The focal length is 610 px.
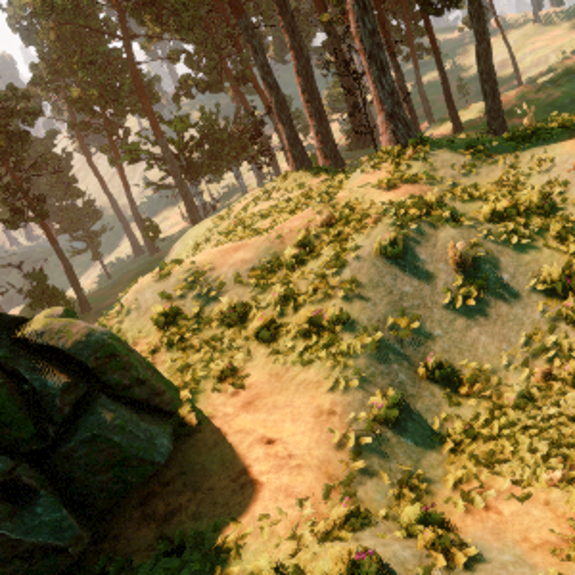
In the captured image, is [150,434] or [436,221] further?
[436,221]

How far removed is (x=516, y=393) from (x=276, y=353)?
15.2ft

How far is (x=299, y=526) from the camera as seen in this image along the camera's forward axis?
29.9 feet

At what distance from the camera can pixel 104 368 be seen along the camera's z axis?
10165mm

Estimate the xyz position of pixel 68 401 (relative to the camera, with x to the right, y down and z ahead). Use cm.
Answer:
(-293, 147, 971)

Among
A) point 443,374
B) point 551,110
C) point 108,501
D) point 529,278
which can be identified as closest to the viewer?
point 108,501

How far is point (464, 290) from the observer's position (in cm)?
1246

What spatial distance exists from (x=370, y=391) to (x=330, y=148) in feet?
83.8

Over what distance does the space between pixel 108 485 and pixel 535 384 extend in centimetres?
708

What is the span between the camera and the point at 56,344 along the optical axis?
998cm

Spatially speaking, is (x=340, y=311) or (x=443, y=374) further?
(x=340, y=311)

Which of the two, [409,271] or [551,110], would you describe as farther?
[551,110]

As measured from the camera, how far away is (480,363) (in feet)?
38.5

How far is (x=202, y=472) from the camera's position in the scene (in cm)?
1082

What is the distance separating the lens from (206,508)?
10.1 meters

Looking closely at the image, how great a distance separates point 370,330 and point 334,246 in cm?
281

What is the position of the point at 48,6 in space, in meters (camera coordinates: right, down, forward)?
(-18.90, -22.80, 50.44)

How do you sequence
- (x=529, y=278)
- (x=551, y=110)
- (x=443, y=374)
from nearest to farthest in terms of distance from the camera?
(x=443, y=374) → (x=529, y=278) → (x=551, y=110)

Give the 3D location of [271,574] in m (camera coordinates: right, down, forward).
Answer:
(-0.08, 3.31, 8.18)

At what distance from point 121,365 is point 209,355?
3115 millimetres

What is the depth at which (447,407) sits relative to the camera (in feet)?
37.0

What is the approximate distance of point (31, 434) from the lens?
9.50m

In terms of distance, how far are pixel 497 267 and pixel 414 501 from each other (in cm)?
536
